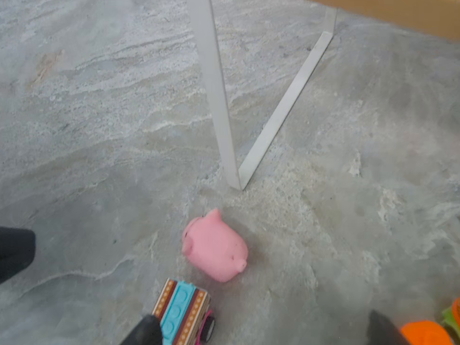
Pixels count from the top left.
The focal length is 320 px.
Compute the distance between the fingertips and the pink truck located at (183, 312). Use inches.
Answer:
It measures 3.4 inches.
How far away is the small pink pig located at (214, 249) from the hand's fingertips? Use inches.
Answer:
Estimated at 4.0 inches.
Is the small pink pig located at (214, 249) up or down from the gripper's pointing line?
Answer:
You'd move down.
